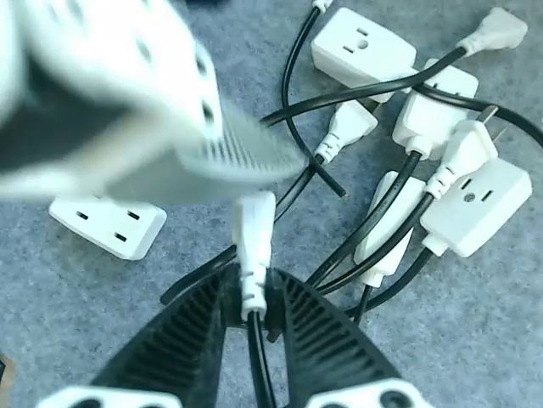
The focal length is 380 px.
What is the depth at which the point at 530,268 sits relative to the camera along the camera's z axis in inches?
8.59

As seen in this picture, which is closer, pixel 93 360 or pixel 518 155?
pixel 93 360

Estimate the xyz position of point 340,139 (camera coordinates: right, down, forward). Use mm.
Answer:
(33, -35, 206)

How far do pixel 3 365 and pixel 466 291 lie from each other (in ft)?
0.82

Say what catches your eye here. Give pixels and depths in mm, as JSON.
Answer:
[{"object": "held plug", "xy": [254, 234], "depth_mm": 127}, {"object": "lone outlet block", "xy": [109, 225], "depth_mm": 192}]

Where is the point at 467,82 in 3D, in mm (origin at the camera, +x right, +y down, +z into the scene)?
(103, -67, 211)

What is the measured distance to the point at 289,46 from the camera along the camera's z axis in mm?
226

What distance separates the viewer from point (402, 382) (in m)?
0.08

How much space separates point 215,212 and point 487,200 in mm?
141

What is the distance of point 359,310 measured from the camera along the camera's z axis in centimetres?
20.3

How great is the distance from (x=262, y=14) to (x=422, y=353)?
0.699ft

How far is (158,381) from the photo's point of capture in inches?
3.15

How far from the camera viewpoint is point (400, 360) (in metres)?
0.21

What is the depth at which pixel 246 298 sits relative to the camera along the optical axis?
11.6 centimetres

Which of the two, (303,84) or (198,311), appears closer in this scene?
(198,311)

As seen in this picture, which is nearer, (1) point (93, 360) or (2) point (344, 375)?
(2) point (344, 375)

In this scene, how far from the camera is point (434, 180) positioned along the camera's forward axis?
0.19 m

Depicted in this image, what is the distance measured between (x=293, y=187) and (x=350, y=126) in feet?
0.16
